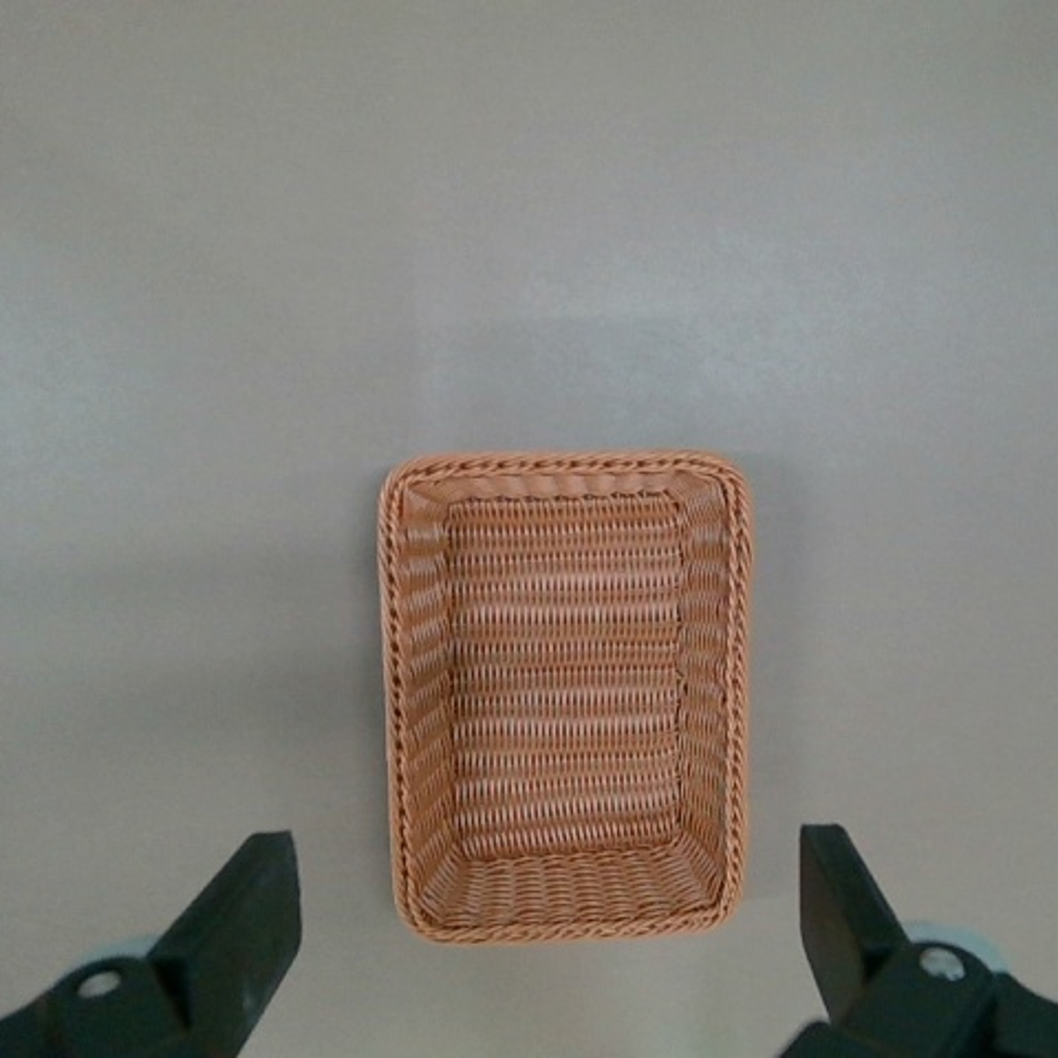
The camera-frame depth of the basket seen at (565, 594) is 24.2 inches.
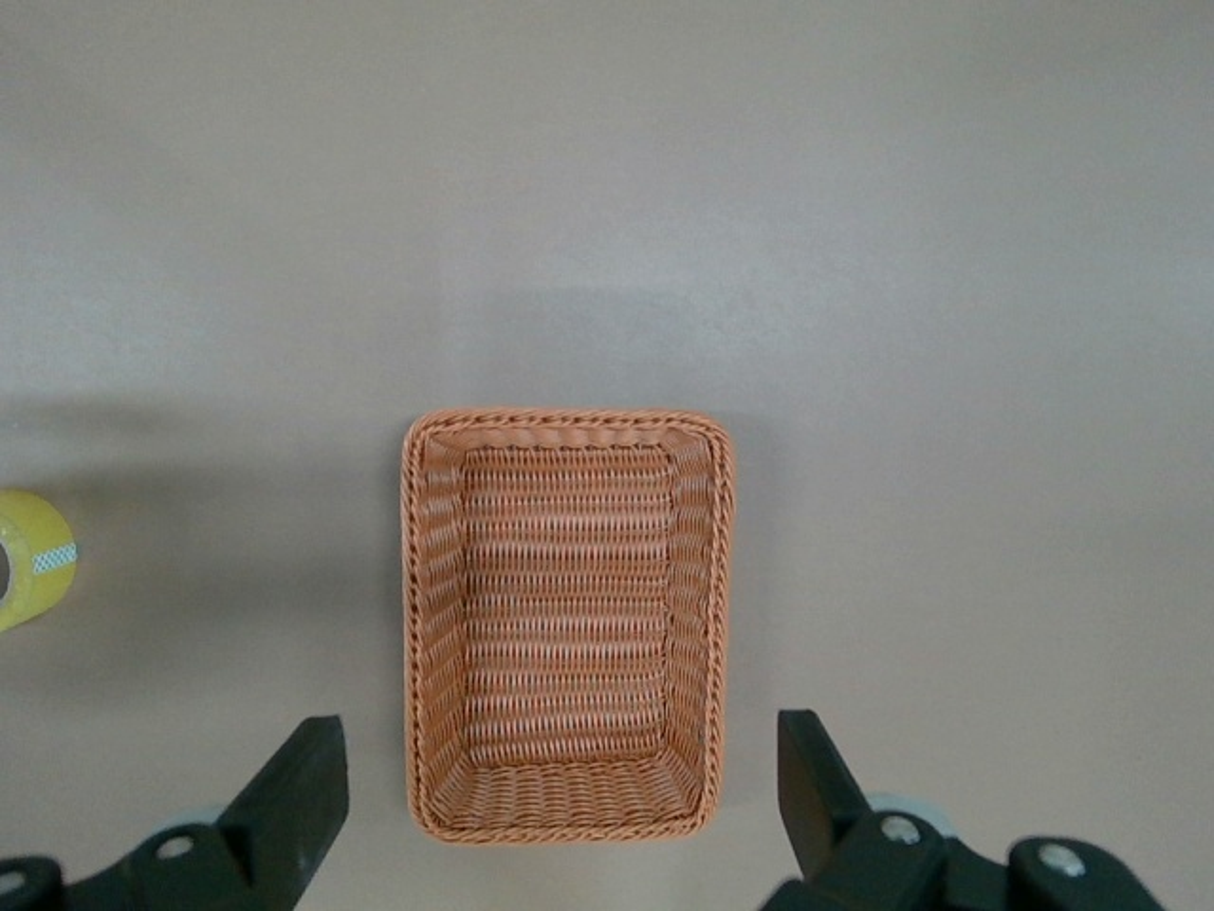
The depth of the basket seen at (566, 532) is 23.4 inches.
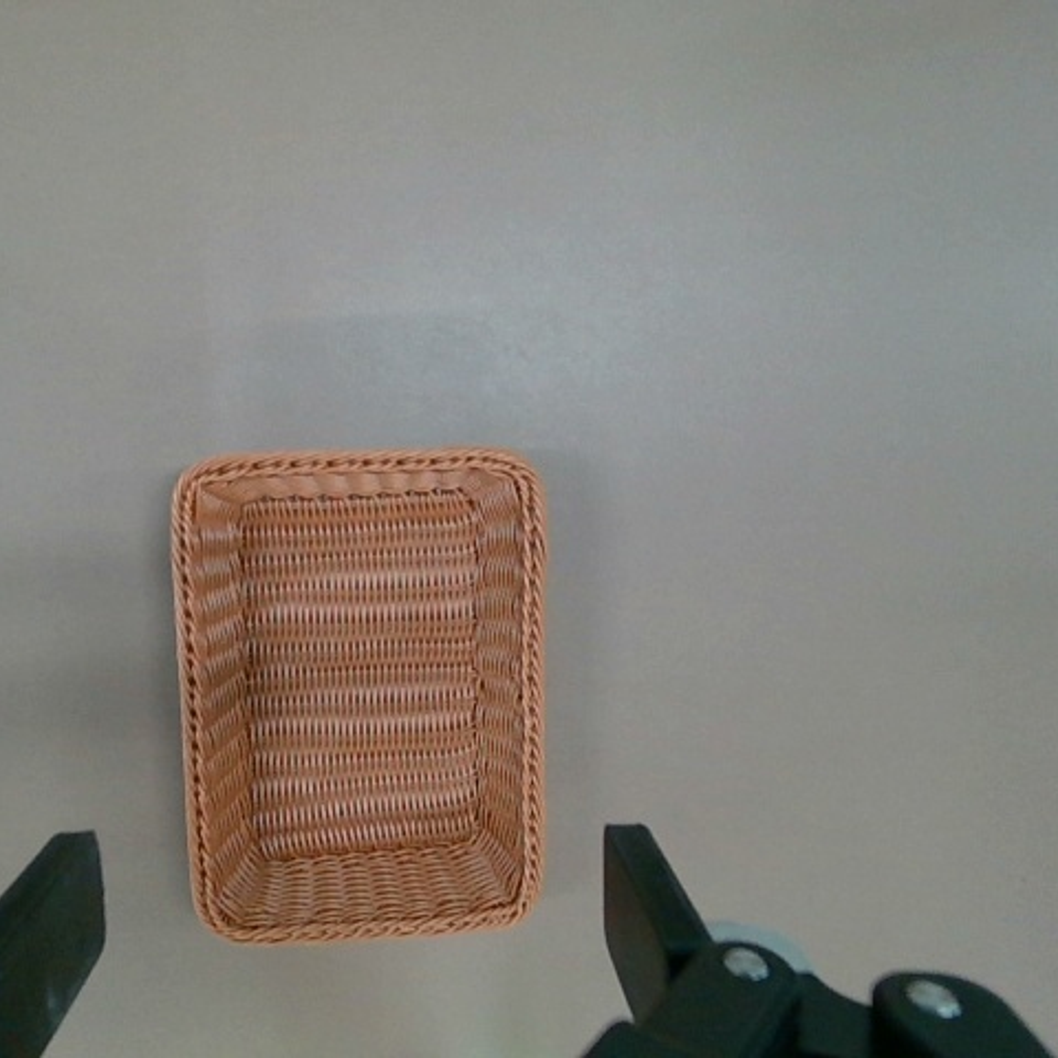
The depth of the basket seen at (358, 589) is 24.2 inches.
